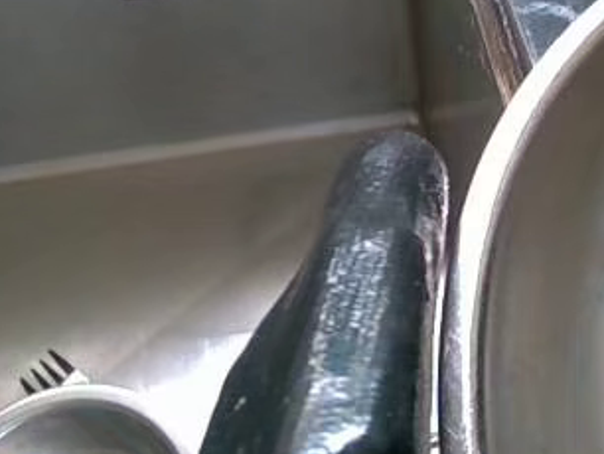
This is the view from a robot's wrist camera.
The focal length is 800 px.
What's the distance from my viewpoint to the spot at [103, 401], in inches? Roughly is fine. approximately 14 in
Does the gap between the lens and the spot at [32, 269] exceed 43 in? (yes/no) no
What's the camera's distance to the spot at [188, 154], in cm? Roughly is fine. approximately 49 cm
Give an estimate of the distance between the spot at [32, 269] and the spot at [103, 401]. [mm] approximately 141 mm
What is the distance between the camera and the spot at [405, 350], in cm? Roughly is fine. approximately 6 cm
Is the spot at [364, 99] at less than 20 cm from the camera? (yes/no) no
